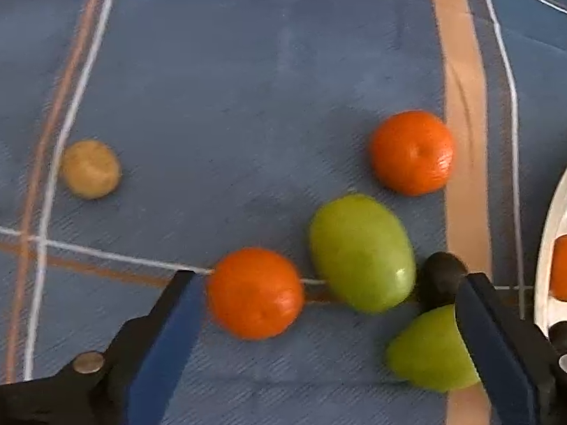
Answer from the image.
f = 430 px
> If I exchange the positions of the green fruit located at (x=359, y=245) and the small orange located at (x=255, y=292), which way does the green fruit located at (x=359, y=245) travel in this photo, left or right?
Left.
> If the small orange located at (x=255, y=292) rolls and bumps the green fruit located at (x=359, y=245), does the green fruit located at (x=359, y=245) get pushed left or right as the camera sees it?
Right.
